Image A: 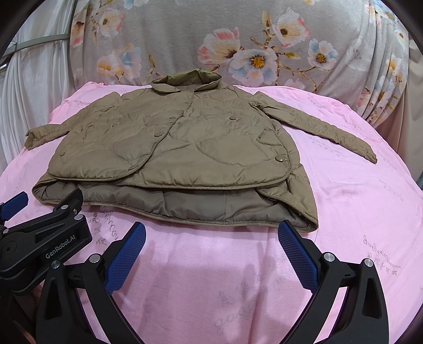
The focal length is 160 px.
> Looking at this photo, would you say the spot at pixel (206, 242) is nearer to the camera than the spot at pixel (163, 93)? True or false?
True
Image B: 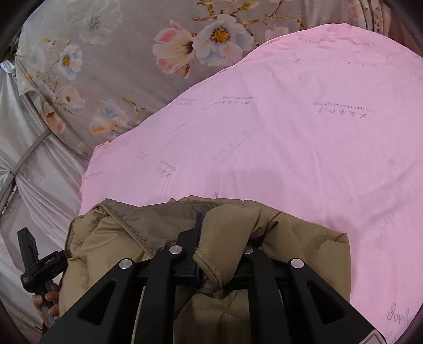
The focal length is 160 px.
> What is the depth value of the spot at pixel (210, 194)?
0.213 m
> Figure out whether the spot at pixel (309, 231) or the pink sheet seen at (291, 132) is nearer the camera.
The spot at pixel (309, 231)
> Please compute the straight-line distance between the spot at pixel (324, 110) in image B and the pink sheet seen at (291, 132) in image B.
0.069 m
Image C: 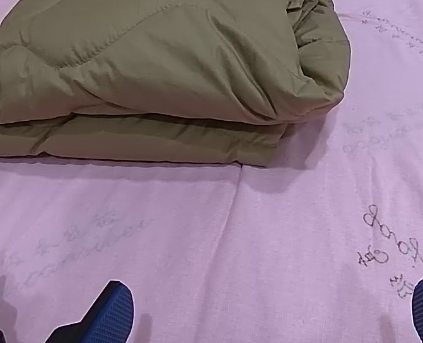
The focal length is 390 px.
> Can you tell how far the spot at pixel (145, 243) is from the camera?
0.177 m
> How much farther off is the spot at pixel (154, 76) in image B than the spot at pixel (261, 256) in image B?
0.447 m
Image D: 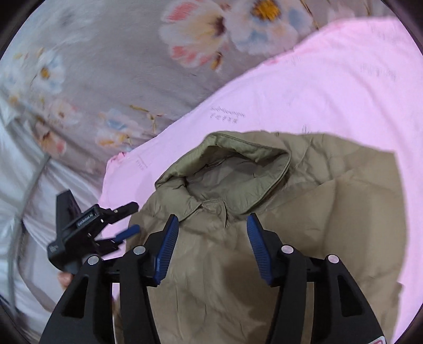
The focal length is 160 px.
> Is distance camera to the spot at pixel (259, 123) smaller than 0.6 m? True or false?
True
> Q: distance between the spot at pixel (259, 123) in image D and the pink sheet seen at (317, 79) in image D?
0.145 m
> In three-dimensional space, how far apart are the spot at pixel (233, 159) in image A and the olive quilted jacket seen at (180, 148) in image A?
0.075 m
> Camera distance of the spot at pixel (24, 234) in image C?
0.189 m
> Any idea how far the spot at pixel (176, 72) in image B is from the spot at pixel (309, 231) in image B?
0.645 m
